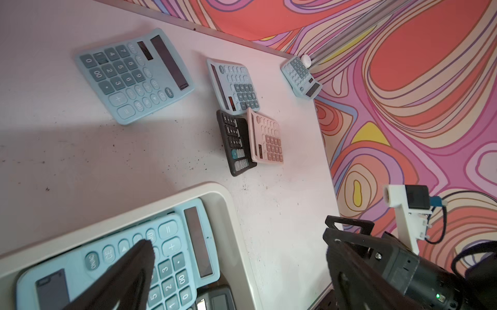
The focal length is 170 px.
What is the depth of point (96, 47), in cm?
29.1
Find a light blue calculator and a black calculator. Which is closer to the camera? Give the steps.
Light blue calculator: pixel (135, 72), depth ≈ 29.8 cm
Black calculator: pixel (230, 133), depth ≈ 33.0 cm
Compare the depths: 29.8 < 33.0
Answer: light blue calculator
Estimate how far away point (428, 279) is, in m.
0.215
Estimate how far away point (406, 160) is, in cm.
52.5
